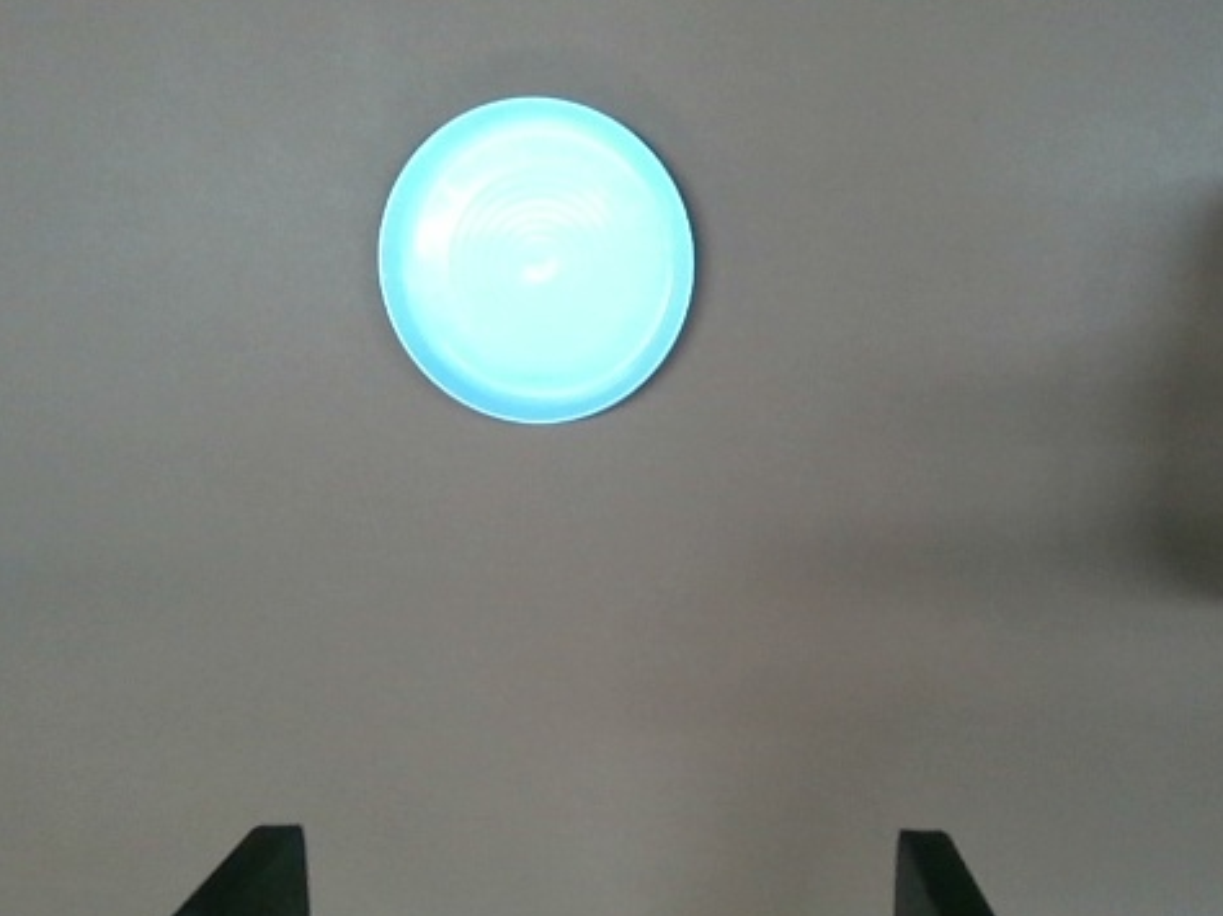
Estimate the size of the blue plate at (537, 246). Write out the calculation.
Real span ≈ 18.4 cm
Opposite edges: (536, 99), (536, 421)
Apparent span = 421 - 99 = 322 px
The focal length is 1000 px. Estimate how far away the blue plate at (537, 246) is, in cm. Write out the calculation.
Distance from the camera = focal length · real span / apparent span = 1000 · 18.4 / 322 = 57.1 cm
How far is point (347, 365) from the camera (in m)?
0.61
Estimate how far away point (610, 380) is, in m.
0.60
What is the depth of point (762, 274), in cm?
59.0
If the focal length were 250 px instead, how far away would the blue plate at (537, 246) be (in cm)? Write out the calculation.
Distance from the camera = focal length · real span / apparent span = 250 · 18.4 / 322 = 14.3 cm
